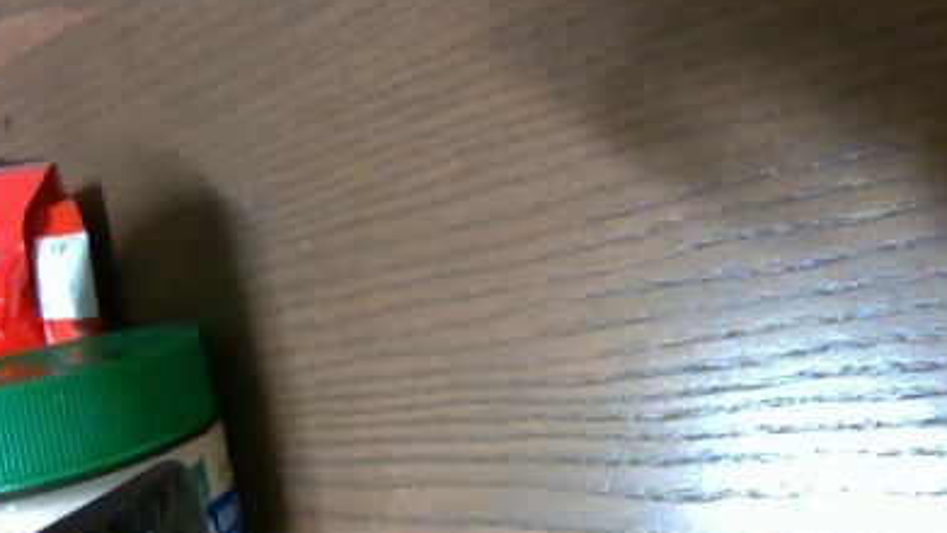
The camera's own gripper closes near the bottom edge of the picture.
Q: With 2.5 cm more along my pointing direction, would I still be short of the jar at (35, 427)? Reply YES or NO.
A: YES
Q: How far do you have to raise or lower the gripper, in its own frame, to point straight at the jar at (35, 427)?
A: Go 3.8 cm down.
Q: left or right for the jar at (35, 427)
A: I'm going with left.
